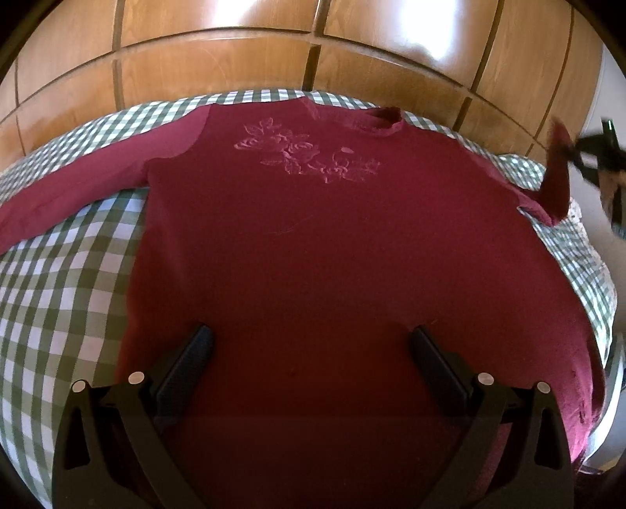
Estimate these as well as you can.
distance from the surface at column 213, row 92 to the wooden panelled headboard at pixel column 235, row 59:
79 millimetres
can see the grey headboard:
no
